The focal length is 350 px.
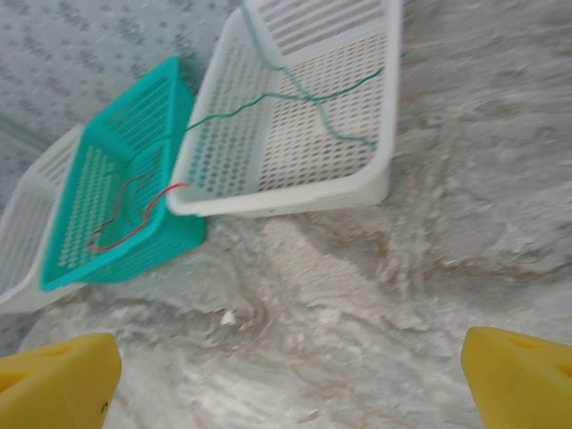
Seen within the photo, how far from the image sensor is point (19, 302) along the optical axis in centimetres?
56.4

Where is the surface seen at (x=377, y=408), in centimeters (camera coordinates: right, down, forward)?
(7.5, 16.2, 28.9)

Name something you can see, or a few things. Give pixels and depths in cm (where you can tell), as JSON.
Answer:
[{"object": "teal basket", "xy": [134, 134], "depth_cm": 68.0}, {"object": "green cable", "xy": [310, 97]}]

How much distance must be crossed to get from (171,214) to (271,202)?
162 millimetres

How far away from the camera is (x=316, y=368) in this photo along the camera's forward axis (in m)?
0.331

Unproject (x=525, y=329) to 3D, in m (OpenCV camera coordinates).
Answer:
(0.177, 0.085, 0.257)

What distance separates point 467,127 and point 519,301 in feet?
0.582

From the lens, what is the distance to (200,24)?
1.803ft

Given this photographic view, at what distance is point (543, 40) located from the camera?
34.5cm

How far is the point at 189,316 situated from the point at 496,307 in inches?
13.66

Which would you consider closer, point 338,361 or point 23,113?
point 338,361

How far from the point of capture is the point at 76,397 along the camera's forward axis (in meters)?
0.077

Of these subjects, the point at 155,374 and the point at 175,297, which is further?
the point at 175,297

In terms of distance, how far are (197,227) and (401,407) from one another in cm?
32.3

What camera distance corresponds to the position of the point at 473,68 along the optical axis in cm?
37.6

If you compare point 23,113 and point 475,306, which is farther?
point 23,113

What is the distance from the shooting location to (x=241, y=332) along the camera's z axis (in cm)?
39.6

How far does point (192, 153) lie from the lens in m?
0.427
